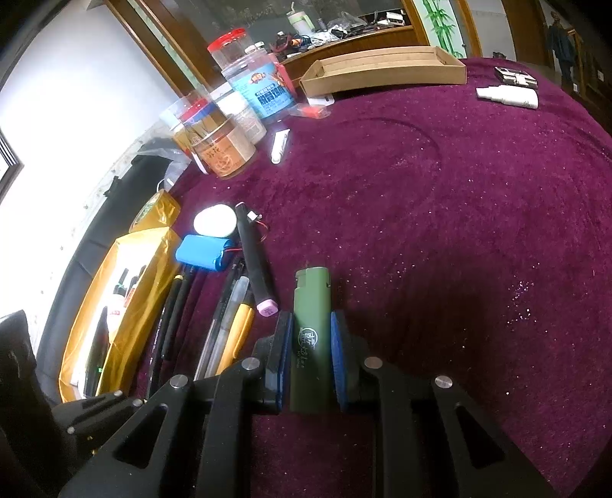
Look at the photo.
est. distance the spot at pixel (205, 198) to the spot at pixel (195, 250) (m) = 0.168
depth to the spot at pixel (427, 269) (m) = 0.135
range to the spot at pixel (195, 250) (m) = 0.225
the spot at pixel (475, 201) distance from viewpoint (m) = 0.143
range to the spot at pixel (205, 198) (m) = 0.355
